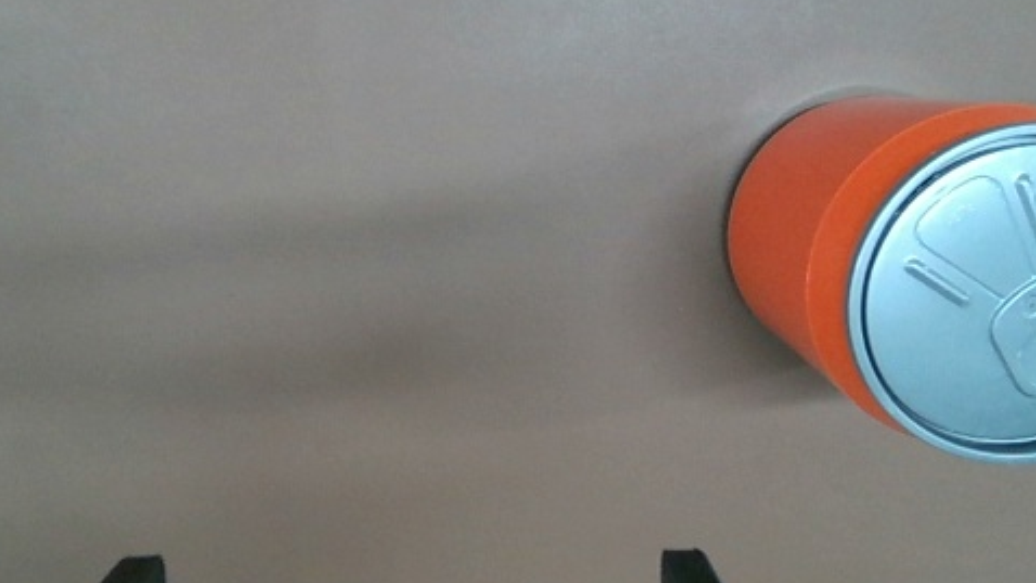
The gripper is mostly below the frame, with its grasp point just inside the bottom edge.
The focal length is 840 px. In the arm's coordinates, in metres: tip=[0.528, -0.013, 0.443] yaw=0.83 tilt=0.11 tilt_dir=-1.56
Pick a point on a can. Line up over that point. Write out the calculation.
Can: at (954, 256)
Spot straight below the gripper: (500, 222)
Error right in the picture ≈ 0.220 m
Error up in the picture ≈ 0.013 m, ignoring height (the point only appears below the landing spot because of the viewpoint)
Picture right, in the arm's axes = (cos(yaw), sin(yaw)) = (cos(0.83), sin(0.83)) = (0.675, 0.738)
Picture up, in the arm's axes = (-sin(yaw), cos(yaw)) = (-0.738, 0.675)
Move = error right · picture right + error up · picture up = 0.220 · (0.675, 0.738) + 0.013 · (-0.738, 0.675) = (0.139, 0.171) m
New position = tip + move = (0.528, -0.013) + (0.139, 0.171) = (0.667, 0.158) m
Length of the move = √(0.139² + 0.171²) = 0.220 m
Lined up to begin with (within 0.02 m)? 0.220 ≥ 0.02, so no
